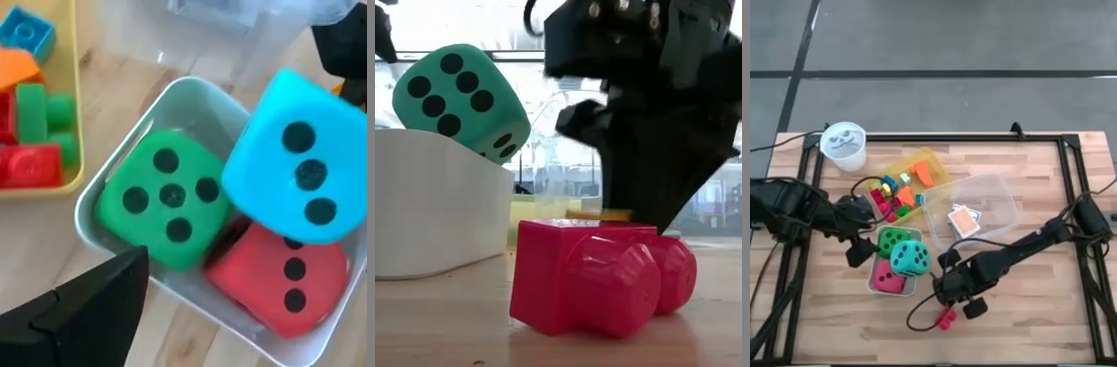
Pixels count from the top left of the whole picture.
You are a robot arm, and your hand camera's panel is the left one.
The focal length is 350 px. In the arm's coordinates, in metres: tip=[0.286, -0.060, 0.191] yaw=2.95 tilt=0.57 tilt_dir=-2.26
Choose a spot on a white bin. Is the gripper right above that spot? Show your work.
White bin: pixel (308, 349)
Going straight down, the gripper lands at: (188, 253)
Error right in the picture ~ 0.089 m
Error up in the picture ~ -0.068 m
Picture right, in the arm's axes = (cos(yaw), sin(yaw)) = (cos(2.95), sin(2.95)) = (-0.982, 0.190)
Picture up, in the arm's axes = (-sin(yaw), cos(yaw)) = (-0.190, -0.982)
Move = error right * picture right + error up * picture up = 0.089 * (-0.982, 0.190) + (-0.068) * (-0.190, -0.982) = (-0.074, 0.084) m
Target = tip + move = (0.286, -0.060) + (-0.074, 0.084) = (0.212, 0.024) m
Distance to move = sqrt((-0.074)**2 + 0.084**2) = 0.112 m
Lined up (within 0.02 m)? 0.112 >= 0.02, so no
